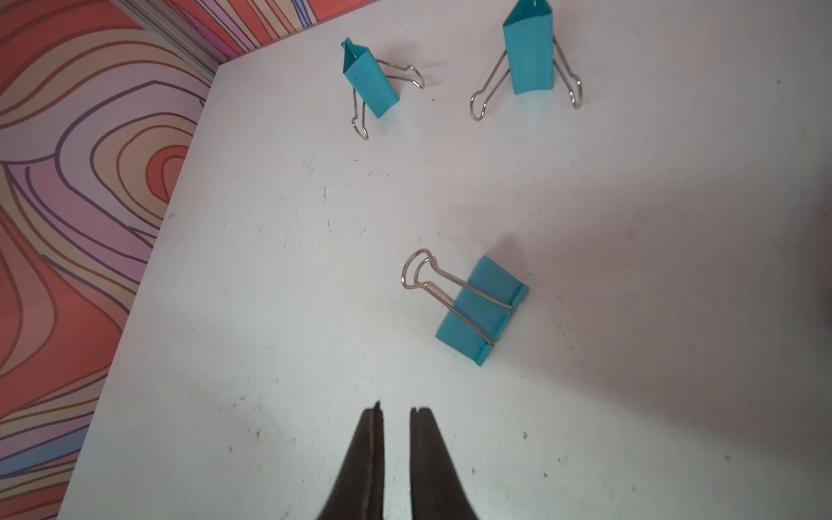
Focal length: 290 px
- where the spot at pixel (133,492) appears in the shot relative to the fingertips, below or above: below
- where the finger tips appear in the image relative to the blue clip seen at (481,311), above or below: below
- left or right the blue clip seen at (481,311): right
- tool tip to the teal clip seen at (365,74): 240 millimeters
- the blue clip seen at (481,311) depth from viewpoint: 169 millimeters
